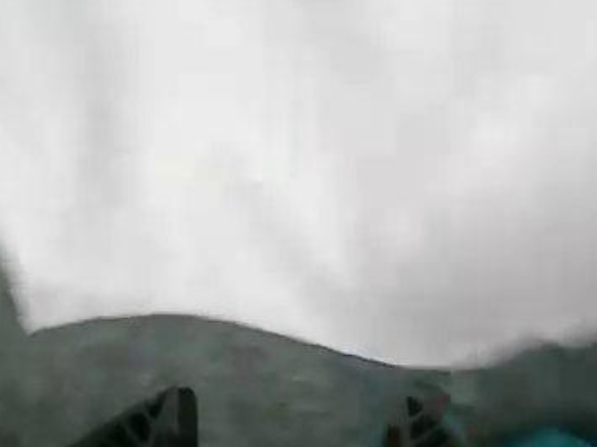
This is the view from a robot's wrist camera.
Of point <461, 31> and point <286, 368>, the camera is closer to point <461, 31>.
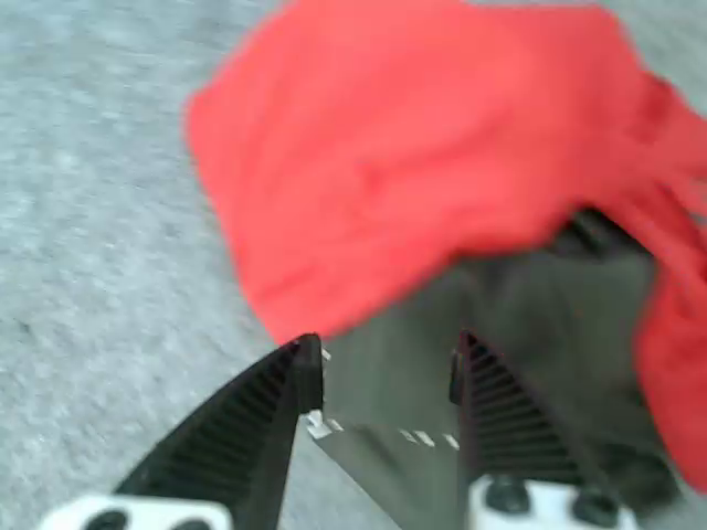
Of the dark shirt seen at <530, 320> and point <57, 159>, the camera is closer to the dark shirt seen at <530, 320>.
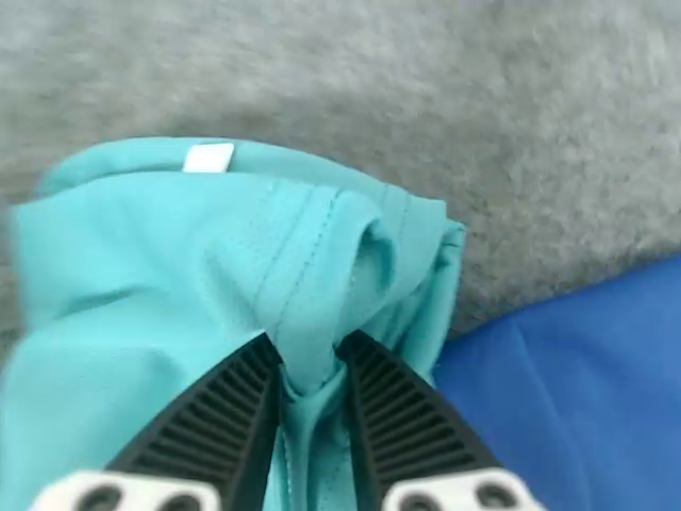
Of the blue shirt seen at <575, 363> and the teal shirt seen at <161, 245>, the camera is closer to the teal shirt.
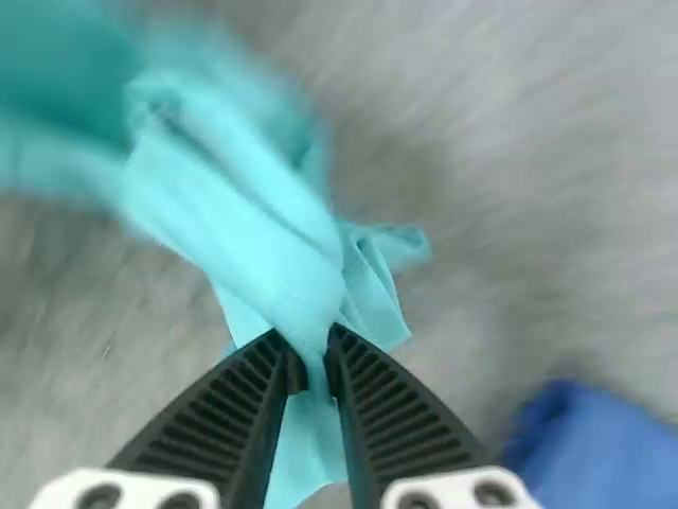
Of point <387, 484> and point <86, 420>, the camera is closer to point <387, 484>.
